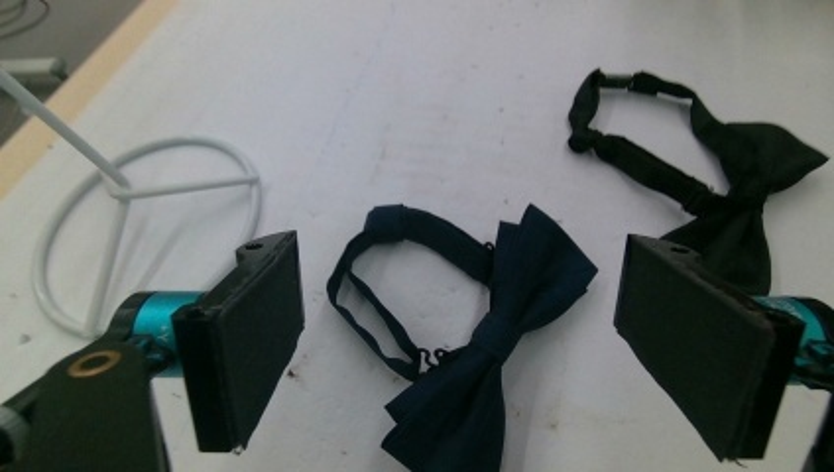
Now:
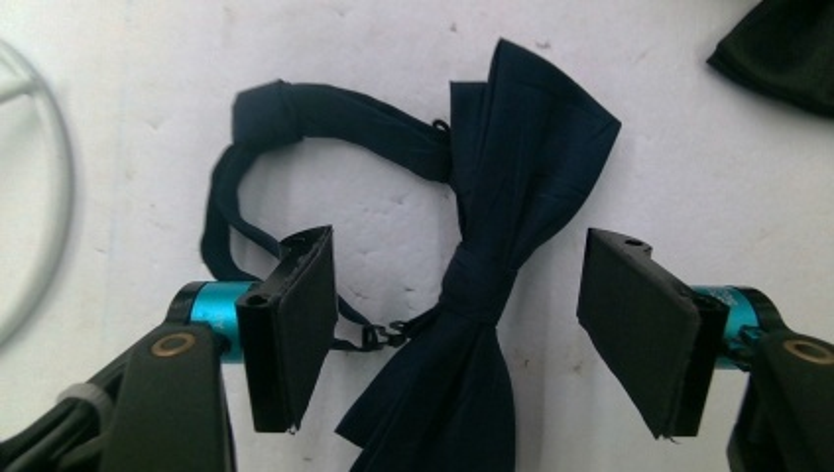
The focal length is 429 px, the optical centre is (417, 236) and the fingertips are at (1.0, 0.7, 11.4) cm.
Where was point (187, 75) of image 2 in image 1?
[343, 194]
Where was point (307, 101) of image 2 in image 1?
[415, 218]
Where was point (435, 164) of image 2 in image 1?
[481, 268]
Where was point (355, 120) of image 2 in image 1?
[438, 234]
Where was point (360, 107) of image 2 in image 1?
[445, 227]
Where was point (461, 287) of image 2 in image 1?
[485, 332]
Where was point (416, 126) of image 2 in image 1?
[474, 243]
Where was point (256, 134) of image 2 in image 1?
[380, 229]
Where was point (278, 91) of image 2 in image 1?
[399, 209]
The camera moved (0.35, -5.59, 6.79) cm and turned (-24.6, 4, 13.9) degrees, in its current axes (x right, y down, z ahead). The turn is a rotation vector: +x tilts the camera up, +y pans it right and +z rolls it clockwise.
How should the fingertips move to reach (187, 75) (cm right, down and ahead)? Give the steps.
Same point in image 1: (343, 194)
Lens distortion: small
Corrected for the turn = (343, 194) rotated by (24.6, -4, -13.9) degrees = (265, 14)
Shift in x = 265 − 187 = 78 px
Pixels from centre = 265 − 417 = -152 px
Depth = (focal length × move right − pixels from centre × move ahead) ÷ shift = (429 × 0.35 − (-152) × 6.79) ÷ 78 = (150.15 − (-1032.08)) ÷ 78 = 1182.23 ÷ 78 = 15.2 cm
Right of the camera = (x − centre x) × depth ÷ focal length = (187 − 417) × 15.2 ÷ 429 = -8.1 cm
Down from the camera = (y − centre y) × depth ÷ focal length = (75 − 236) × 15.2 ÷ 429 = -5.7 cm
From the fingertips = (right, down, depth) − fingertips = (-8.1, -5.7, 15.2) − (1.0, 0.7, 11.4) = (-9.1, -6.4, 3.8) cm
Is that point where the fingertips would close? no
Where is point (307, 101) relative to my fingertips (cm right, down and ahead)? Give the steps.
Same point in image 1: (415, 218)
Lens distortion: small
Corrected for the turn = (415, 218) rotated by (24.6, -4, -13.9) degrees = (354, 24)
Shift in y = 24 − 101 = -77 px
Pixels from centre = 24 − 236 = -212 px
Depth = (focal length × move down − pixels from centre × move ahead) ÷ shift = (429 × (-5.59) − (-212) × 6.79) ÷ (-77) = (-2398.11 − (-1439.48)) ÷ (-77) = -958.63 ÷ (-77) = 12.4 cm
Right of the camera = (x − centre x) × depth ÷ focal length = (307 − 417) × 12.4 ÷ 429 = -3.2 cm
Down from the camera = (y − centre y) × depth ÷ focal length = (101 − 236) × 12.4 ÷ 429 = -3.9 cm
From the fingertips = (right, down, depth) − fingertips = (-3.2, -3.9, 12.4) − (1.0, 0.7, 11.4) = (-4.2, -4.6, 1.0) cm
Is that point where the fingertips would close? no
